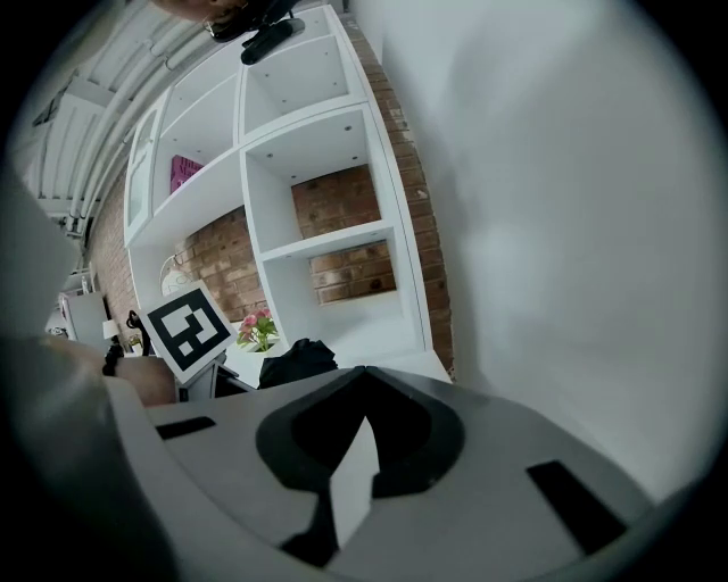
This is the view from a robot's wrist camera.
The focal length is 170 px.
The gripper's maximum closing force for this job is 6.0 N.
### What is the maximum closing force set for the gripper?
The maximum closing force is set to 6.0 N.

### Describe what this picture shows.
A fisheye view from a gripper shows a white shelving unit against a brick wall, with pink flowers and a black-and-white square marker near its lower part.

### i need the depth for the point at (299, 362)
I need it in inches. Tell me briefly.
Around 8.5 in.

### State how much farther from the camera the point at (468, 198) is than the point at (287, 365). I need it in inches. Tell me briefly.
Roughly 5.5 in.

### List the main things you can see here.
White shelves, brick wall, pink flowers, square marker, lamp, ceiling pipes, gripper

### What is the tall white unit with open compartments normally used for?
It is normally used for storing and displaying things on its shelves.

